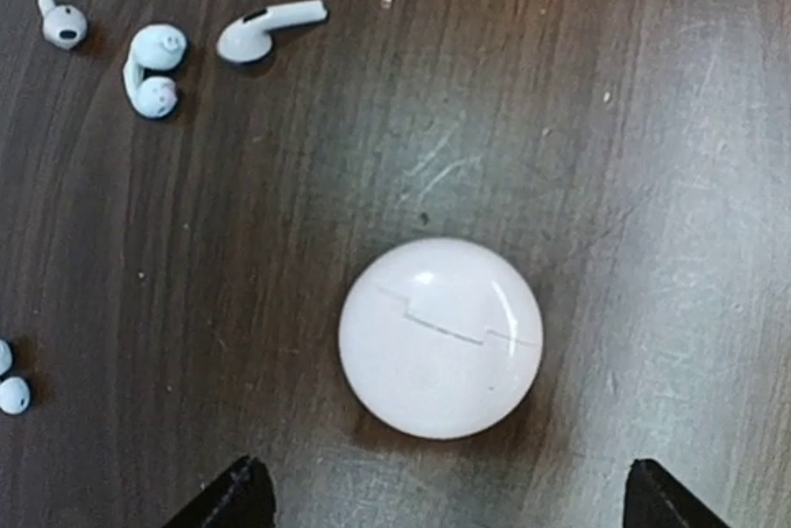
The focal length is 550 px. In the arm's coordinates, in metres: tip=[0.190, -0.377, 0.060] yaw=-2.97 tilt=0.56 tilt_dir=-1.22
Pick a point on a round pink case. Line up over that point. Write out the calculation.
Round pink case: at (438, 338)
Spot straight below the gripper: (462, 443)
Offset right in the picture ≈ -0.006 m
Offset up in the picture ≈ 0.026 m
Picture right, in the arm's axes = (cos(yaw), sin(yaw)) = (cos(-2.97), sin(-2.97)) = (-0.985, -0.171)
Picture up, in the arm's axes = (-sin(yaw), cos(yaw)) = (0.171, -0.985)
Move = offset right × picture right + offset up × picture up = -0.006 × (-0.985, -0.171) + 0.026 × (0.171, -0.985) = (0.010, -0.025) m
New position = tip + move = (0.190, -0.377) + (0.010, -0.025) = (0.200, -0.402) m
Distance to move = √(0.010² + (-0.025)²) = 0.027 m
Lined up already (within 0.02 m)? 0.027 ≥ 0.02, so no
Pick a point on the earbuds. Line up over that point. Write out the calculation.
Earbuds: at (157, 46)
Spot straight below the gripper: (462, 443)
Offset right in the picture ≈ -0.092 m
Offset up in the picture ≈ 0.105 m
Picture right, in the arm's axes = (cos(yaw), sin(yaw)) = (cos(-2.97), sin(-2.97)) = (-0.985, -0.171)
Picture up, in the arm's axes = (-sin(yaw), cos(yaw)) = (0.171, -0.985)
Move = offset right × picture right + offset up × picture up = -0.092 × (-0.985, -0.171) + 0.105 × (0.171, -0.985) = (0.109, -0.088) m
New position = tip + move = (0.190, -0.377) + (0.109, -0.088) = (0.299, -0.465) m
Distance to move = √(0.109² + (-0.088)²) = 0.140 m
Lined up already (within 0.02 m)? 0.140 ≥ 0.02, so no
